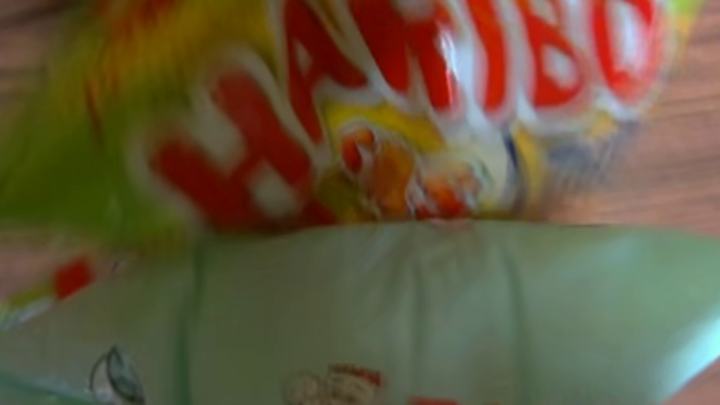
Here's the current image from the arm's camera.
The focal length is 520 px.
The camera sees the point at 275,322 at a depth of 0.08 m.
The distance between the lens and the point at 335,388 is 0.07 m.
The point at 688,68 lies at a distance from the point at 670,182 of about 0.04 m.
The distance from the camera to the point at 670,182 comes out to 0.15 m.
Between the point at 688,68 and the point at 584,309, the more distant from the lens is the point at 688,68.
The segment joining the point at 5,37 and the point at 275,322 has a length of 0.09 m.
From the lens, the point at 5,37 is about 0.12 m away.
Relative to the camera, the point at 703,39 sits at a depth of 0.13 m.
